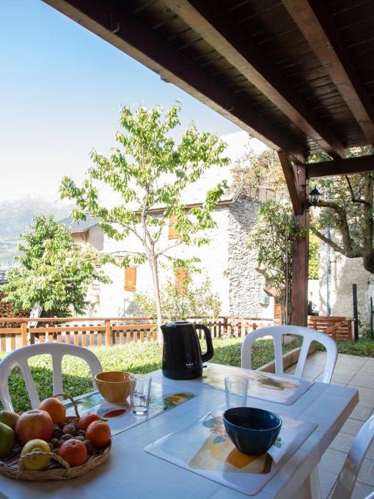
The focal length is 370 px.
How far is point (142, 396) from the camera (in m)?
1.319
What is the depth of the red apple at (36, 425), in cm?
91.4
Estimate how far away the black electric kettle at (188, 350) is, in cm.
167.0
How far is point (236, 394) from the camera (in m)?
1.330
